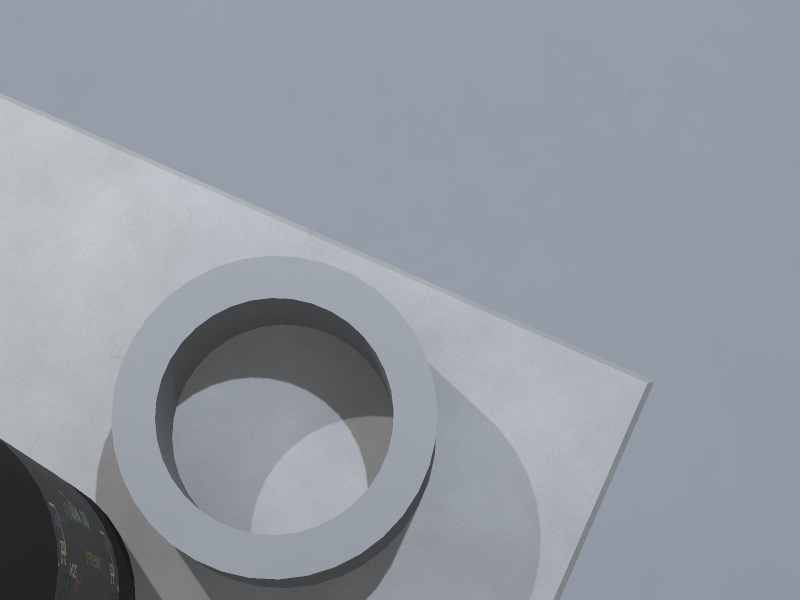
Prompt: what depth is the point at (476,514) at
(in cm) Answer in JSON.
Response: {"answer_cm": 72}

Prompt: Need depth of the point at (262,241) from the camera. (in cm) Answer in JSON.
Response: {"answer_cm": 73}

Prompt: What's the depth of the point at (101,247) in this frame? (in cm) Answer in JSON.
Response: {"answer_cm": 73}

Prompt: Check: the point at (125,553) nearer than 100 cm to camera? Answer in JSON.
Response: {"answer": true}

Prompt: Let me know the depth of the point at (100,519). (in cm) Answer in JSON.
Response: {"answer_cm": 68}

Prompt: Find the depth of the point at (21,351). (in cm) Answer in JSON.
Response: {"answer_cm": 73}

